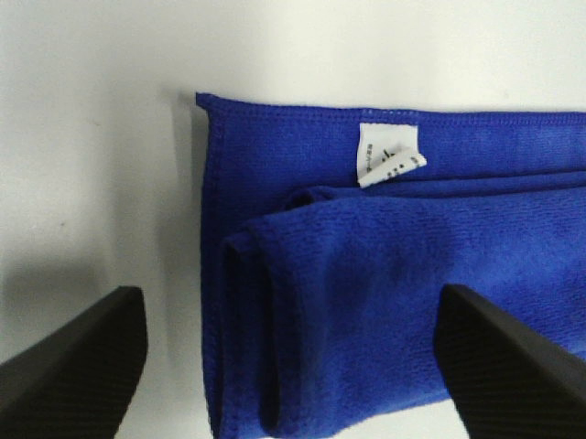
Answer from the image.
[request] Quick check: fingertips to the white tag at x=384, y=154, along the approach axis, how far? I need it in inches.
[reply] 2.6 in
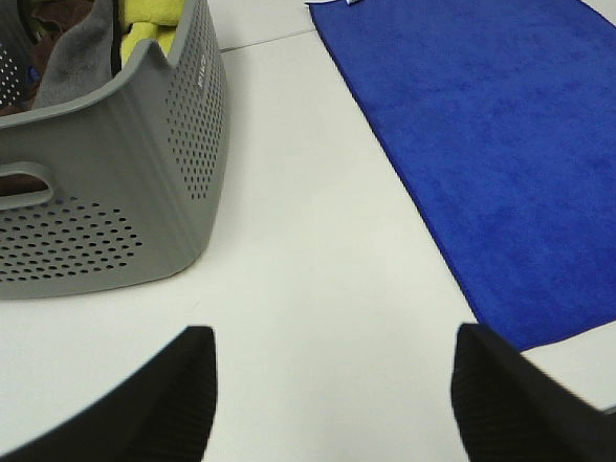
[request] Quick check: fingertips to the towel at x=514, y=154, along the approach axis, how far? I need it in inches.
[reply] 15.8 in
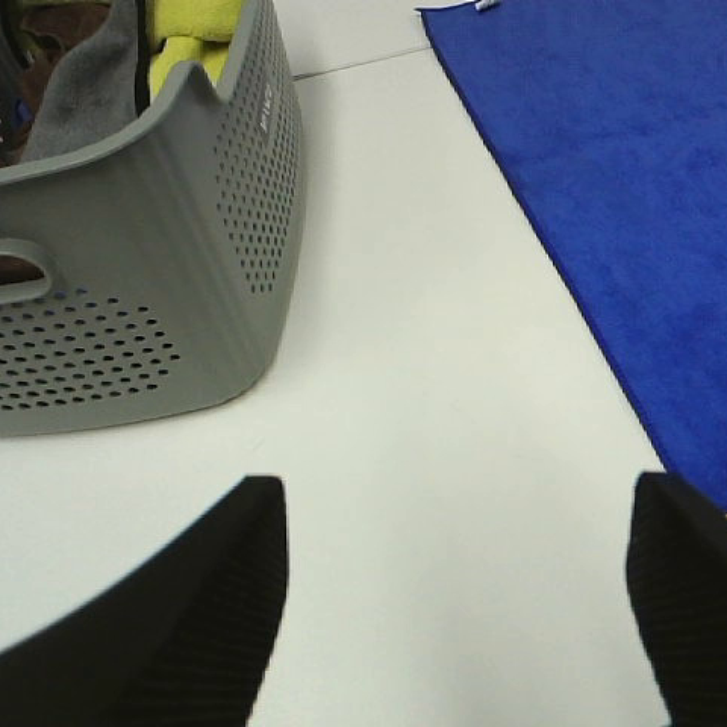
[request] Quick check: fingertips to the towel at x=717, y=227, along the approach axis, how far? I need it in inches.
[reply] 15.8 in
